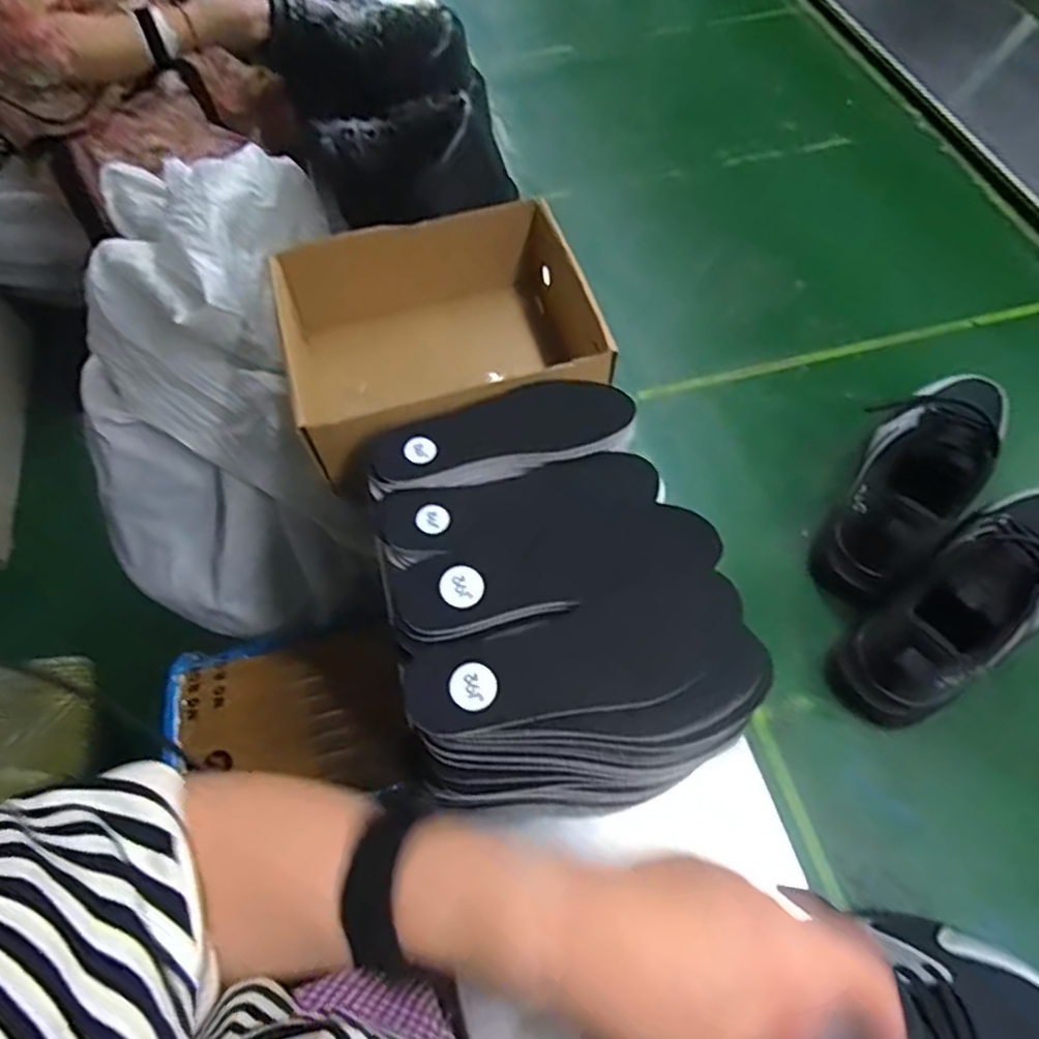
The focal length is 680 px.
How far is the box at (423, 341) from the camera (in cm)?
64.3
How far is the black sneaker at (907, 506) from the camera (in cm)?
57.2
